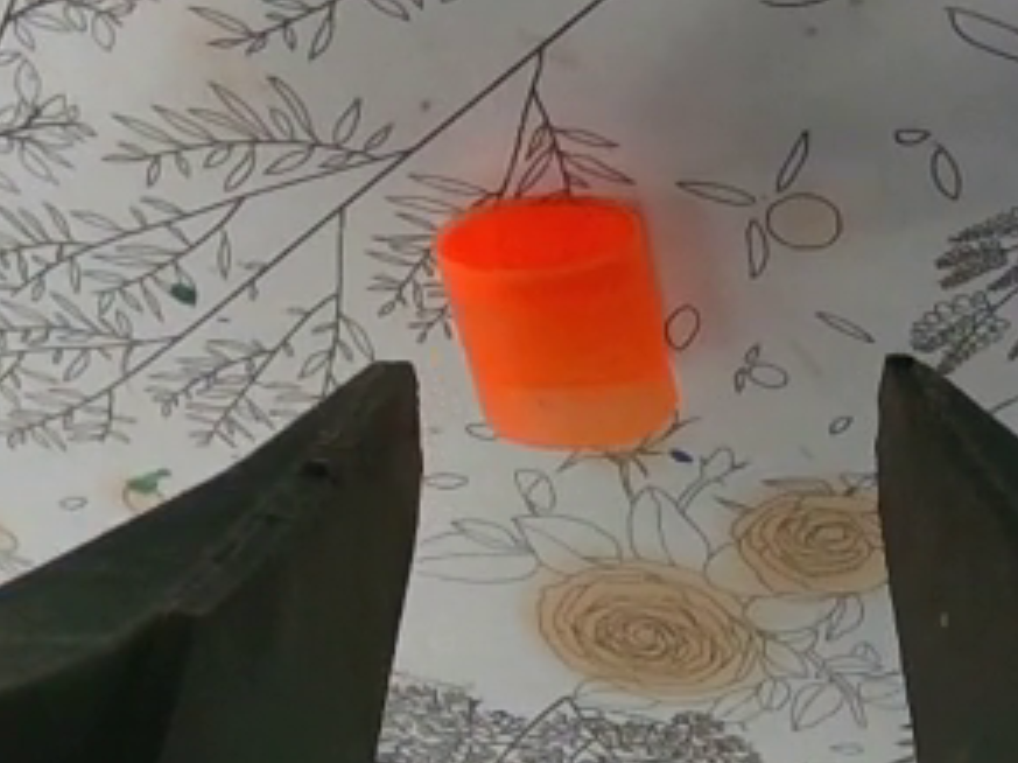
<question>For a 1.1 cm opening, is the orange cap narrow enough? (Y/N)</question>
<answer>N</answer>
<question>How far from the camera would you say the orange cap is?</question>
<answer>Depth: 16.3 cm.</answer>
